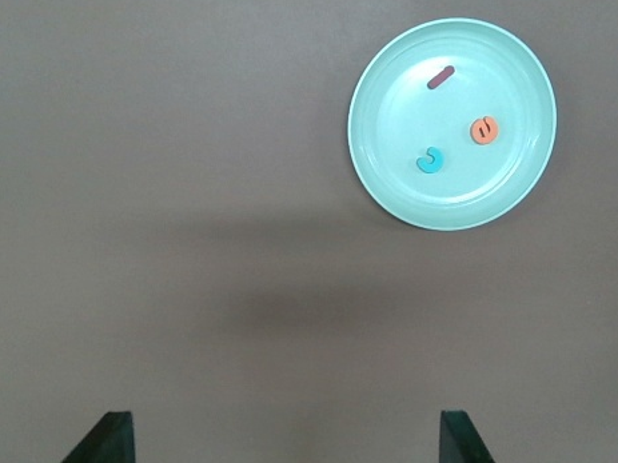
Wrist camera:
The surface at (498,32) appears at a camera distance of 46.0 centimeters.
The range from the camera to the surface at (389,198) is 50.7 centimeters.
The surface at (485,179) sits 51.0 centimeters from the camera.
The distance from the camera to the surface at (191,332) is 56.1 centimeters.
